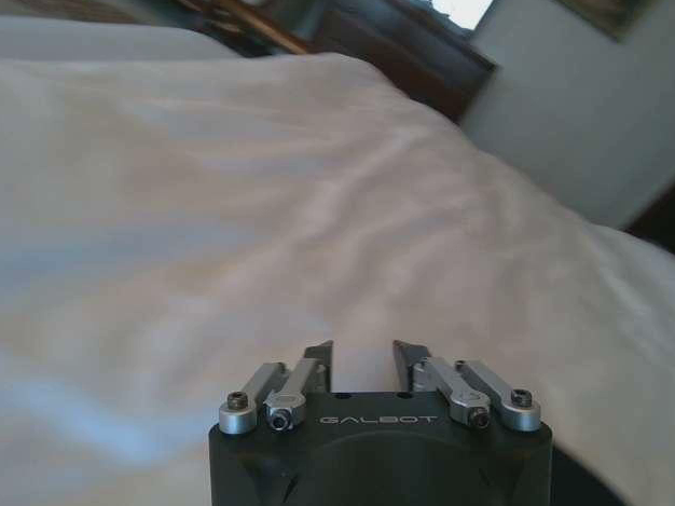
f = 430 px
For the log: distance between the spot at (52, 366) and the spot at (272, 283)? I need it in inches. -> 5.7 inches
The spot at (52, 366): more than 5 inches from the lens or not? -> yes
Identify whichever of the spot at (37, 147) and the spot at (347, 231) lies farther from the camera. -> the spot at (347, 231)
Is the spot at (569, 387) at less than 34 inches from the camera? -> yes
